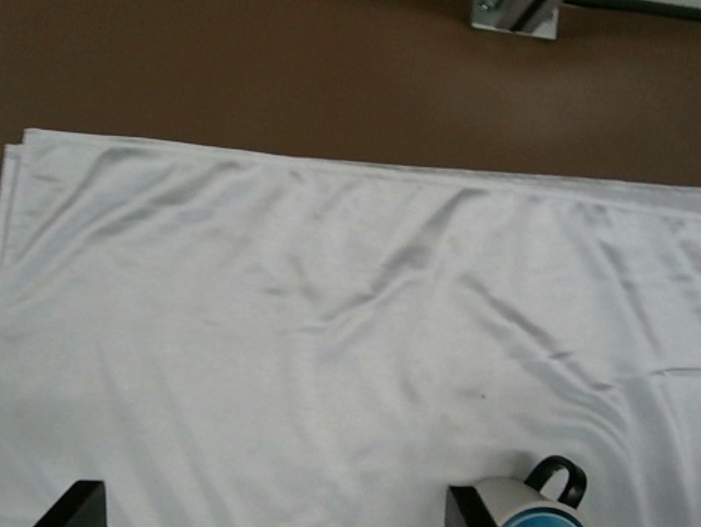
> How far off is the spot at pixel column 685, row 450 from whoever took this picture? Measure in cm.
54 cm
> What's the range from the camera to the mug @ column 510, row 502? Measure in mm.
449 mm
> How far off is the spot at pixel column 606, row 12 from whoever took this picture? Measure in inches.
23 in
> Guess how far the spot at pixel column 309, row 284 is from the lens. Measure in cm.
51 cm
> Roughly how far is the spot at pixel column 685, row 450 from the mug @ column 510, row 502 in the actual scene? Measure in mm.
206 mm
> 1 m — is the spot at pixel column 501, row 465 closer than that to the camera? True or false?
true
